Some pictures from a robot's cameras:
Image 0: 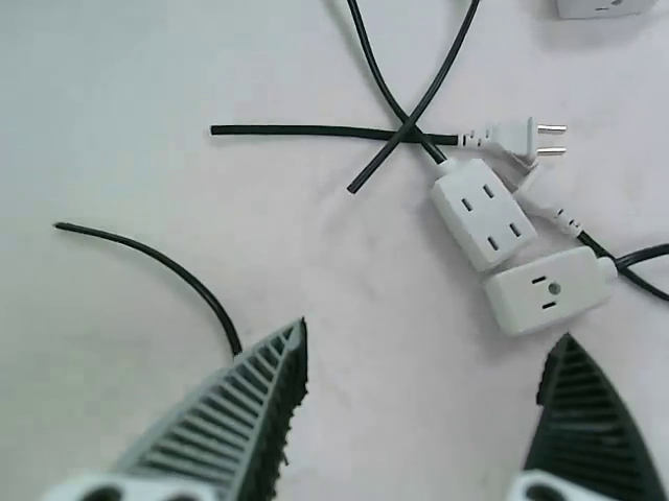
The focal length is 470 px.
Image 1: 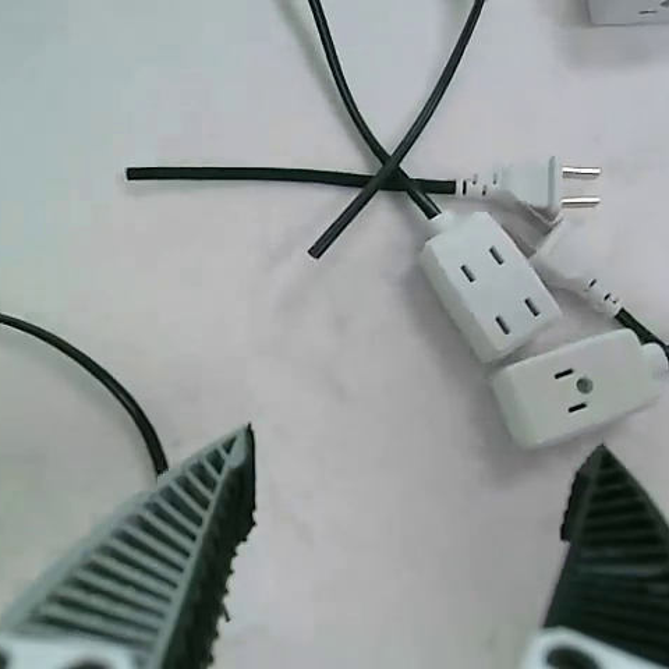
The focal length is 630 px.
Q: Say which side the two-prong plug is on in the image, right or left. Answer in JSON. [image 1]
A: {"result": "right"}
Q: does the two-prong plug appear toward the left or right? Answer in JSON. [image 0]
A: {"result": "right"}
